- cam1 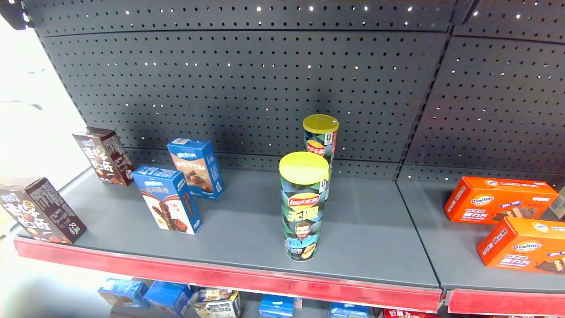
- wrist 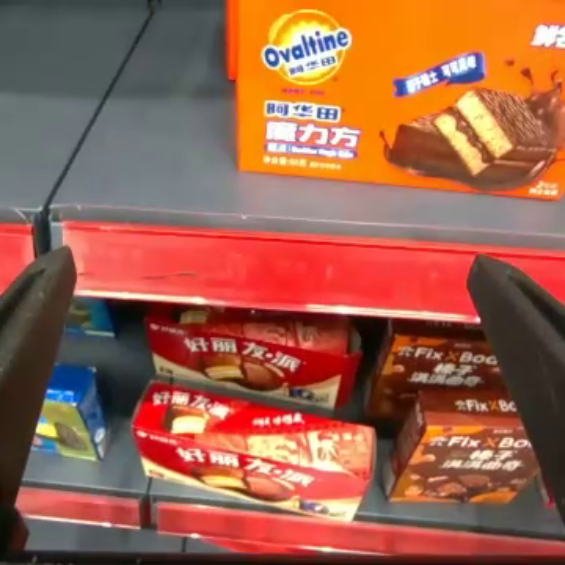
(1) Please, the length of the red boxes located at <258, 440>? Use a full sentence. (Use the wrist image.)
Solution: The physical length of the red boxes located at <258, 440> comes to roughly 8.9in.
